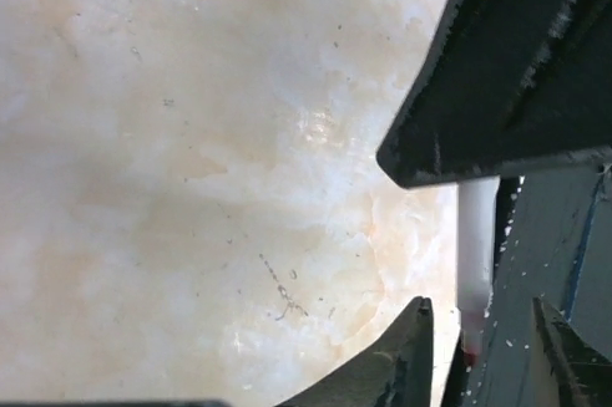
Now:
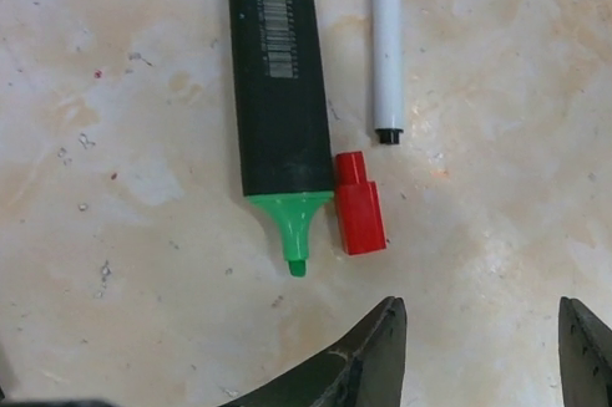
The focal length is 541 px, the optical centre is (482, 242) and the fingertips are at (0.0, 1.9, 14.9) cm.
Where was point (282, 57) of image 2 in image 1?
out of view
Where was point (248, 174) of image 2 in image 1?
out of view
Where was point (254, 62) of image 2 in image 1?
out of view
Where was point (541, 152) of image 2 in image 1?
[81, 114]
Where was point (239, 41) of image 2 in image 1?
out of view
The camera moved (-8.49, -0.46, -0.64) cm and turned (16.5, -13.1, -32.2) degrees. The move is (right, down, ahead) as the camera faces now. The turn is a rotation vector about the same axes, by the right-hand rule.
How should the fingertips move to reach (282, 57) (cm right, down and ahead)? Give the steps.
In image 1: out of view, so can't triangulate
Depth by eye ≈ 16.1 cm
Right of the camera = (x - centre x) × depth / focal length = (282 - 482) × 16.1 / 541 = -6.0 cm
Down from the camera = (y - centre y) × depth / focal length = (57 - 242) × 16.1 / 541 = -5.5 cm
From the fingertips = (right, down, depth) - fingertips = (-6.0, -5.5, 16.1) - (0.0, 1.9, 14.9) = (-6.0, -7.4, 1.2) cm
Between the fingers? no
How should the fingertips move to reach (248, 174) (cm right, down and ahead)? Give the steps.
In image 1: out of view, so can't triangulate
Depth by eye ≈ 16.1 cm
Right of the camera = (x - centre x) × depth / focal length = (248 - 482) × 16.1 / 541 = -7.0 cm
Down from the camera = (y - centre y) × depth / focal length = (174 - 242) × 16.1 / 541 = -2.0 cm
From the fingertips = (right, down, depth) - fingertips = (-7.0, -2.0, 16.1) - (0.0, 1.9, 14.9) = (-7.0, -3.9, 1.2) cm
Between the fingers? no
